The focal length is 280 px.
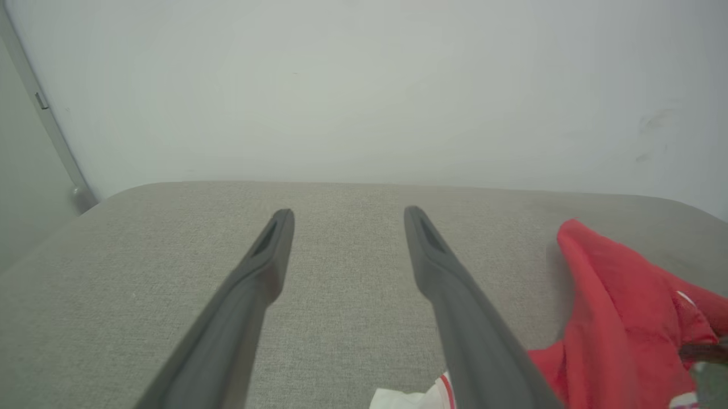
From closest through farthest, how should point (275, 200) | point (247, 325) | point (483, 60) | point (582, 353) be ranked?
point (247, 325) → point (582, 353) → point (275, 200) → point (483, 60)

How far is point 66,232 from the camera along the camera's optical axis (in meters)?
0.358

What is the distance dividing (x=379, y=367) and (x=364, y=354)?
15 mm

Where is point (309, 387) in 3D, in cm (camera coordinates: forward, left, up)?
(20.4, 3.9, -14.4)

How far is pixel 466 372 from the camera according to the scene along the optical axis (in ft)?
0.189

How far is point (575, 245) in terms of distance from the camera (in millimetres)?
290

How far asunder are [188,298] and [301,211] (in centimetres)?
17.7

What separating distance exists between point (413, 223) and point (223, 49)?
0.614 m

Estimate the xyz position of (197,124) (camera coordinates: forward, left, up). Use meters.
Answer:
(0.620, 0.368, 0.159)

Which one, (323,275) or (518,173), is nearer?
(323,275)

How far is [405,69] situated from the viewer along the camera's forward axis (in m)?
0.570

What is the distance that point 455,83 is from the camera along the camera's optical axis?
1.919ft

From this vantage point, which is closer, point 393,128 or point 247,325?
point 247,325

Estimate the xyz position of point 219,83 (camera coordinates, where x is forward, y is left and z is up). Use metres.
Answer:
(0.577, 0.295, 0.234)

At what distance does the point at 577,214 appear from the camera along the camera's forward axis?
16.92 inches

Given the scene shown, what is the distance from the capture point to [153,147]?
0.645 m

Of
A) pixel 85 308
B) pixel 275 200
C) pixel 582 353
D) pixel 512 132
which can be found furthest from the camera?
pixel 512 132

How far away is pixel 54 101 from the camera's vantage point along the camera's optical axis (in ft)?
1.912

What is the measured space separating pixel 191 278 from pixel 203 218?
4.61 inches

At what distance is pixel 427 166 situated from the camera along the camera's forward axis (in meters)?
0.681

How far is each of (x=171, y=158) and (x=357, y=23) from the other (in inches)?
20.71

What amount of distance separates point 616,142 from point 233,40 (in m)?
0.903

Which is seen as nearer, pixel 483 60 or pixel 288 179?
pixel 483 60
